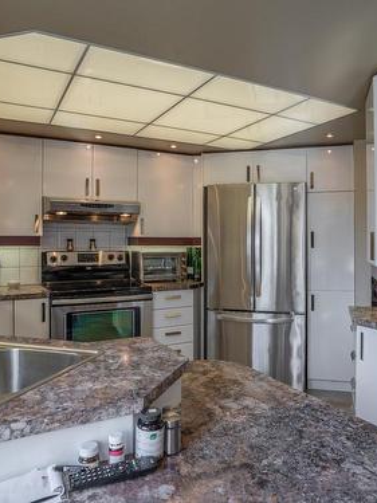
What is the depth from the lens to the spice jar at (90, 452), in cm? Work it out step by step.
Opposite edges: (89, 440), (89, 467)
Actual span parallel to the image plane: about 5.5 cm
Span in pixels = 467 - 440 = 27 px
Focal length: about 410 px
Depth = focal length * actual span / span in pixels = 410 * 5.5 / 27 = 83.5 cm
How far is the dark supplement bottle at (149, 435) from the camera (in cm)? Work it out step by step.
Opposite edges: (150, 407), (149, 456)
Actual span parallel to the image plane: about 10.8 cm
Span in pixels = sqrt((150 - 149)^2 + (456 - 407)^2) = 49 px
Depth = focal length * actual span / span in pixels = 410 * 10.8 / 49 = 90.4 cm
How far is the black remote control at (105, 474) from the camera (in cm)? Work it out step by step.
Opposite edges: (62, 480), (157, 468)
Actual span parallel to the image plane: about 19.4 cm
Span in pixels = sqrt((157 - 62)^2 + (480 - 468)^2) = 96 px
Depth = focal length * actual span / span in pixels = 410 * 19.4 / 96 = 82.9 cm
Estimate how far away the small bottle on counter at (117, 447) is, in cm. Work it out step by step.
Opposite edges: (116, 431), (116, 463)
Actual span parallel to the image plane: about 6.8 cm
Span in pixels = 463 - 431 = 32 px
Depth = focal length * actual span / span in pixels = 410 * 6.8 / 32 = 87.1 cm
